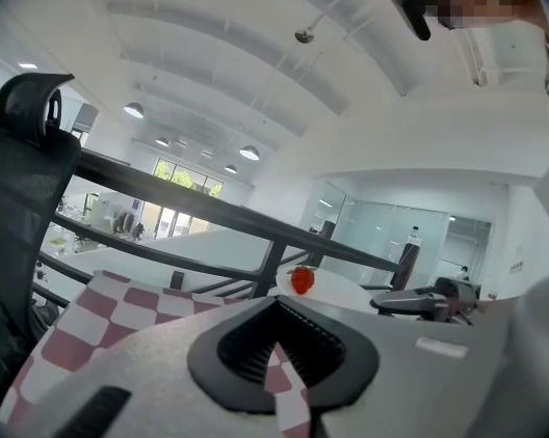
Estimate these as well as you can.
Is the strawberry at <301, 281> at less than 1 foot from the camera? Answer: yes
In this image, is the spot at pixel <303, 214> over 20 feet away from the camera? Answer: no
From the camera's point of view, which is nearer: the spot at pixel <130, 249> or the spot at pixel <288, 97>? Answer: spot at pixel <130, 249>
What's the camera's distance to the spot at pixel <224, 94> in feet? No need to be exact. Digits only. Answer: 11
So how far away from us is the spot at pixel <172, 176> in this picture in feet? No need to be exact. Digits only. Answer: 17
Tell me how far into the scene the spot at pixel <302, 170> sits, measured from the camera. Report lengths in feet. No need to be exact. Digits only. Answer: 13
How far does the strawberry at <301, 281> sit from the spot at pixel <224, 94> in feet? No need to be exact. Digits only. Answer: 16
